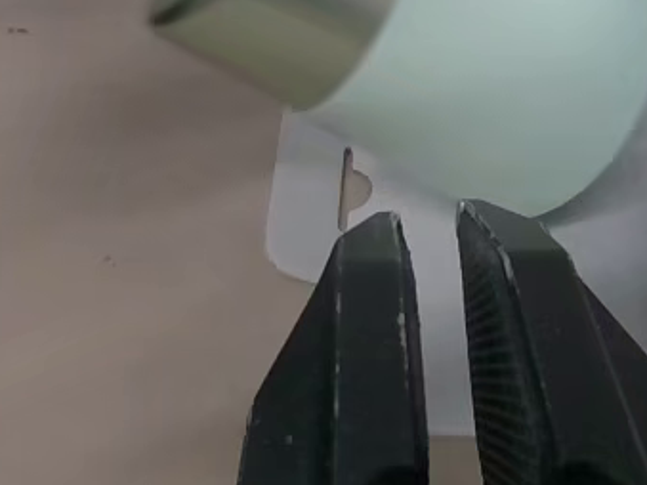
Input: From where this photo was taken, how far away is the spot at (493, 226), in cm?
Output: It's roughly 8.5 cm from the lens.
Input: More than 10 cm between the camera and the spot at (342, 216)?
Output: yes
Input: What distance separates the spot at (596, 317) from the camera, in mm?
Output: Close to 71 mm.
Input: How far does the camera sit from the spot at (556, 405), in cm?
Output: Looks like 6.2 cm.
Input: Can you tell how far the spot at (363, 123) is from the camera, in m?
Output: It's 0.163 m away.
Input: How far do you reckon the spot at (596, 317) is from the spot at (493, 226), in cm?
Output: That's roughly 1.8 cm.
